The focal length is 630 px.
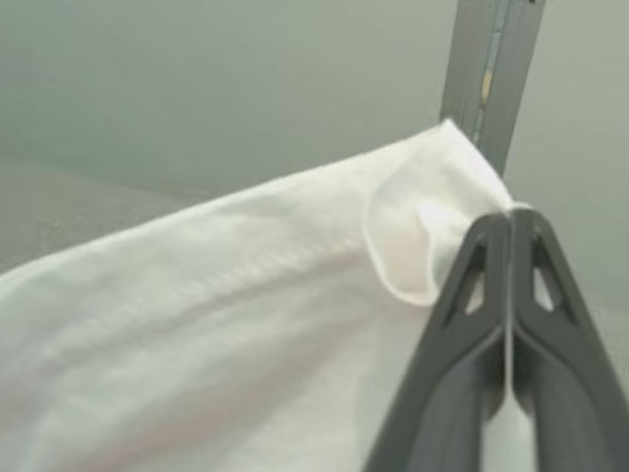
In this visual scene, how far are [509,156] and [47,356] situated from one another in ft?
1.781

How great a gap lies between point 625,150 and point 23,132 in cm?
64.8

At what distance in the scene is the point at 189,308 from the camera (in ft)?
0.395

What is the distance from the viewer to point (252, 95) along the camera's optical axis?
2.168 ft

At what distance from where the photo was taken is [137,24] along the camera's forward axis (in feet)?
2.184

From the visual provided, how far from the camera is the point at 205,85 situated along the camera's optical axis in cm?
67.4

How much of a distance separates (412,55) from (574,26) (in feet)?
0.502

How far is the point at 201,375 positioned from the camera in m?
0.124

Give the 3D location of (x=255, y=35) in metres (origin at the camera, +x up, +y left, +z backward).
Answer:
(0.192, 0.056, -0.625)

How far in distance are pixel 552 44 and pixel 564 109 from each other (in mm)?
64

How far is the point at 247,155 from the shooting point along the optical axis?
69.9cm

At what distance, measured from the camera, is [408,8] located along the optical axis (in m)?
0.558

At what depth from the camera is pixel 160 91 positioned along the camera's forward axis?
27.38 inches

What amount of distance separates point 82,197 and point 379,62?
29.1 centimetres

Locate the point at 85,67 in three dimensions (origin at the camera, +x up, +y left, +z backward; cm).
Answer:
(17.5, 22.9, -71.4)

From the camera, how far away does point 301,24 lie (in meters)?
0.604

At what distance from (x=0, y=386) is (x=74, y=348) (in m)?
0.014

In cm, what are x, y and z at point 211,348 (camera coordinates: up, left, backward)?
(-2.0, 1.7, -12.3)
